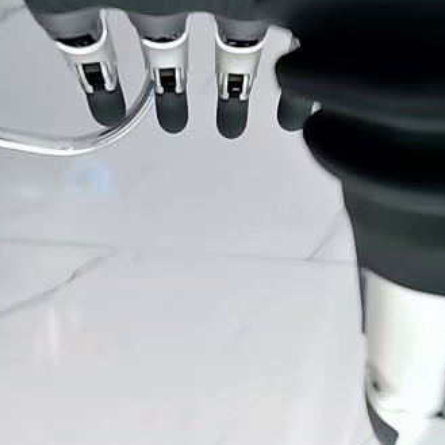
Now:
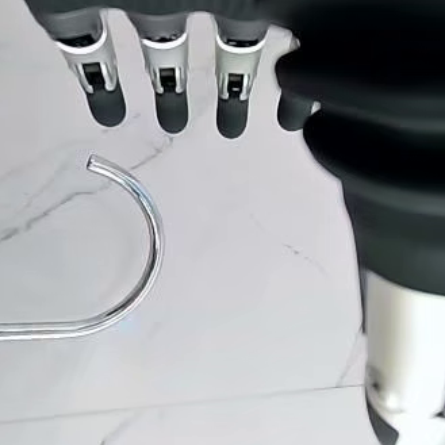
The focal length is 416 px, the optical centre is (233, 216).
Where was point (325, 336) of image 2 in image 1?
[311, 210]
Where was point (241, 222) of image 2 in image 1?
hidden
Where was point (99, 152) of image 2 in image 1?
out of view
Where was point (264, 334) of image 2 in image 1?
[252, 197]
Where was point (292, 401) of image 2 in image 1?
[268, 265]
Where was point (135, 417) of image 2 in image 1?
[111, 254]
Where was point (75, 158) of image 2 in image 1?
out of view
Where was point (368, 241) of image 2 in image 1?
on the gripper
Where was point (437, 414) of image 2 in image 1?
on the gripper
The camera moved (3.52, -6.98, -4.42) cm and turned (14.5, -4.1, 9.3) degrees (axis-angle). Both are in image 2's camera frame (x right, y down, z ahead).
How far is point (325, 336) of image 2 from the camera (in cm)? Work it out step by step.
In image 1: (311, 210)
Lens distortion: small
With the camera's turn undone = (311, 210) rotated by (-14.5, 4.1, -9.3) degrees = (351, 302)
Parallax in y = 302 − 336 = -34 px
Pixels from centre = 302 − 216 = 86 px
Depth = (focal length × move down − pixels from centre × move ahead) ÷ parallax = (416 × (-6.98) − 86 × (-4.42)) ÷ (-34) = (-2903.68 − (-380.12)) ÷ (-34) = -2523.56 ÷ (-34) = 74.2 cm
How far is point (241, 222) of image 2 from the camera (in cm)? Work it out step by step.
In image 1: hidden, so can't triangulate
Depth ≈ 71.4 cm
